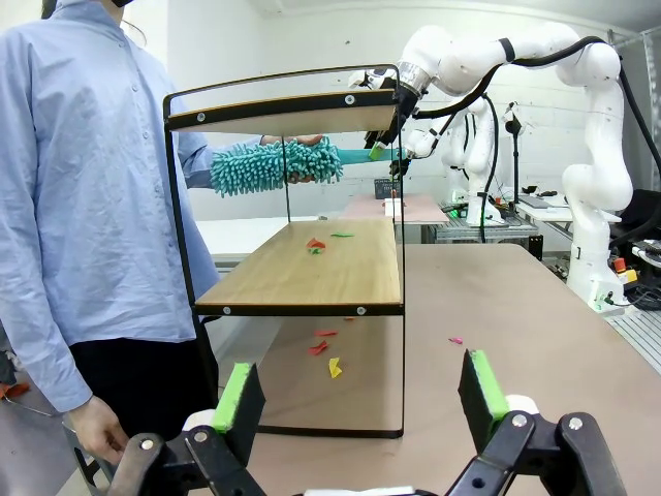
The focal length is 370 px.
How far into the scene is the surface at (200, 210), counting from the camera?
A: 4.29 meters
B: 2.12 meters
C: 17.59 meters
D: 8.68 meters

B

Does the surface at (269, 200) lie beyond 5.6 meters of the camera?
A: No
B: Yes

A

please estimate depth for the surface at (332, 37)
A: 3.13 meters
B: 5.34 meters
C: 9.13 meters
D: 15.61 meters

A

